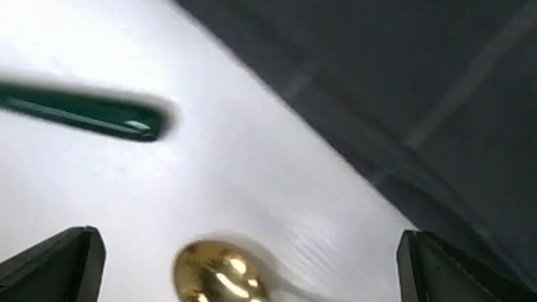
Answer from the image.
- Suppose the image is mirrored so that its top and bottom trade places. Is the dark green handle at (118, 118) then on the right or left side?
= left
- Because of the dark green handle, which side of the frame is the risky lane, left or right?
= left
